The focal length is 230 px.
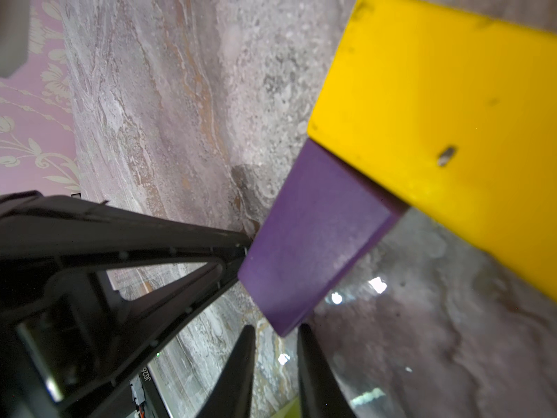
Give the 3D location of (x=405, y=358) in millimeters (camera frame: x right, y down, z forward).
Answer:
(38, 42, 72)

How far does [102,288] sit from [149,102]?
108mm

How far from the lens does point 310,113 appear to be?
75 mm

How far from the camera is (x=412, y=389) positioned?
7.2 centimetres

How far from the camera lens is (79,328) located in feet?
0.253

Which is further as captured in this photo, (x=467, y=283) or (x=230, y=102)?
(x=230, y=102)

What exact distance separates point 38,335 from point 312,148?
9.1cm

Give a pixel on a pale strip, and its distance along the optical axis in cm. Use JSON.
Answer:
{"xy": [139, 393], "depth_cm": 28.5}

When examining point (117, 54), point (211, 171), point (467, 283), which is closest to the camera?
point (467, 283)

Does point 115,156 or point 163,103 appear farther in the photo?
point 115,156

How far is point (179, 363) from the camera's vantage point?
0.209 metres

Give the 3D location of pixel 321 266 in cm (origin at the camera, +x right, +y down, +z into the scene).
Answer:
(1.2, 1.5, 6.6)

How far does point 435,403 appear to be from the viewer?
0.225 feet

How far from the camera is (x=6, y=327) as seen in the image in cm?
6.0

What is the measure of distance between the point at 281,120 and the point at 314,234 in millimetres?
41

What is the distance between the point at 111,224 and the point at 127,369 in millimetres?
49

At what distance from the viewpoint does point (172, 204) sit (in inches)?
6.07

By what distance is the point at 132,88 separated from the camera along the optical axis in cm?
15.9
